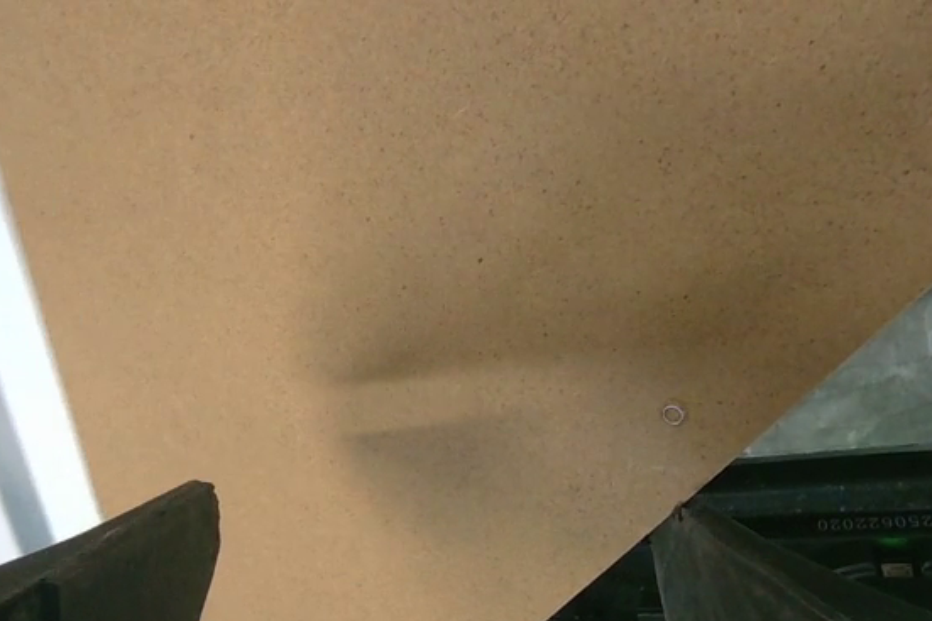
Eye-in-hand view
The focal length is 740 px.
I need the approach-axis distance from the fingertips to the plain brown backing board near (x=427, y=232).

2 centimeters

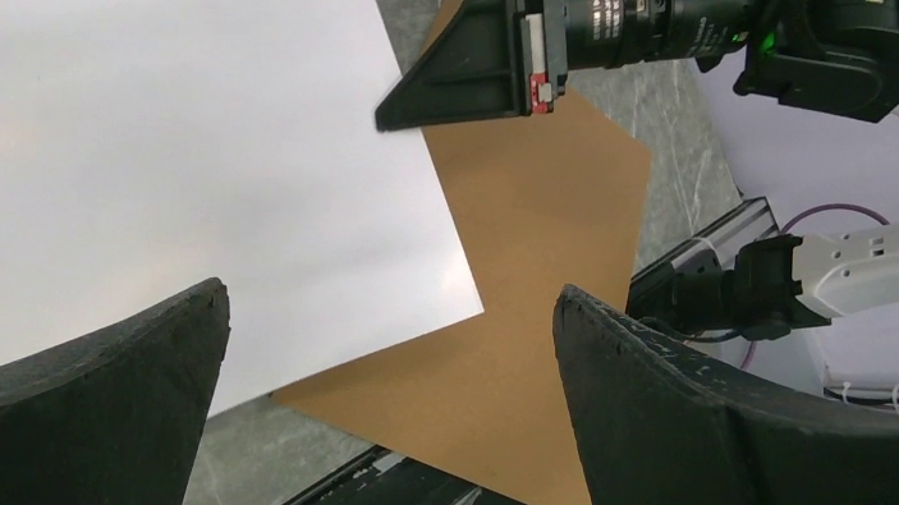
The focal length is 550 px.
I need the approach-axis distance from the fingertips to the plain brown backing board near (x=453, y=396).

9 centimeters

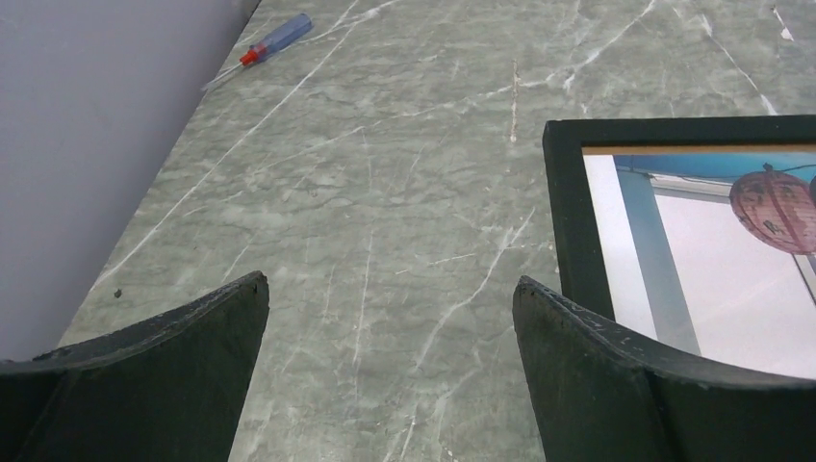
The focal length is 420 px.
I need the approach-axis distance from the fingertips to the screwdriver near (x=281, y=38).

32 centimeters

